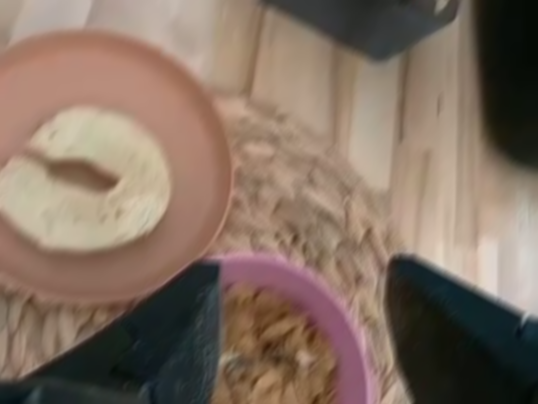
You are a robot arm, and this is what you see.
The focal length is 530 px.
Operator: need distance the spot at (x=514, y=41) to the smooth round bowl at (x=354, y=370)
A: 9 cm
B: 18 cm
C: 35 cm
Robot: C
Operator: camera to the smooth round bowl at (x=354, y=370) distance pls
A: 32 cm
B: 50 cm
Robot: A
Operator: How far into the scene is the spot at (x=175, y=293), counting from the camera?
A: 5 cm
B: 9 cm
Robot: B
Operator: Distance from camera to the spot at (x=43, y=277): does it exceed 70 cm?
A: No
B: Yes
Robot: A
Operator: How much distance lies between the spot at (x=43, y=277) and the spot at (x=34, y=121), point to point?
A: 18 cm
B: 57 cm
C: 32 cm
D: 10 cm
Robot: D
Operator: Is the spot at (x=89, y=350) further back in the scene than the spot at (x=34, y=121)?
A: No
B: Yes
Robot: A
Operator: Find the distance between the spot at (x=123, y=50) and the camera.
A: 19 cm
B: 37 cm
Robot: B
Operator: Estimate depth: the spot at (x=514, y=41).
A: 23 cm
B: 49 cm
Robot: B
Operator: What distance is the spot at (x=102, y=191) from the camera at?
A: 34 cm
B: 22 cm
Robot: A
